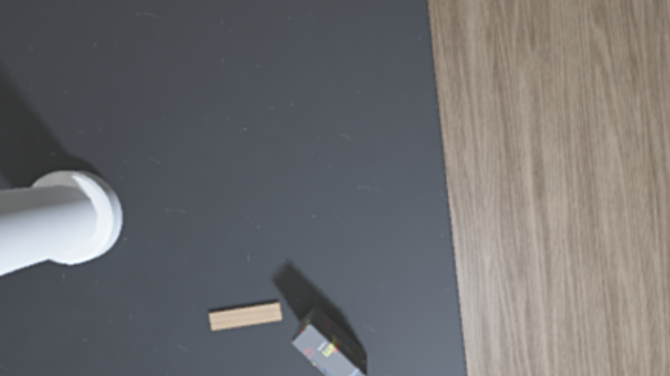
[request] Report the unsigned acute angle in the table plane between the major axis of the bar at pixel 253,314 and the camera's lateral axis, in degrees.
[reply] 10
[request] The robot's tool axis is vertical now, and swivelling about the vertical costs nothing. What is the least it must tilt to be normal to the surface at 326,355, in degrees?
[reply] 1
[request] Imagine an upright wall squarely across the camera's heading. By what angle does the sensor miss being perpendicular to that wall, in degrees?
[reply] 5
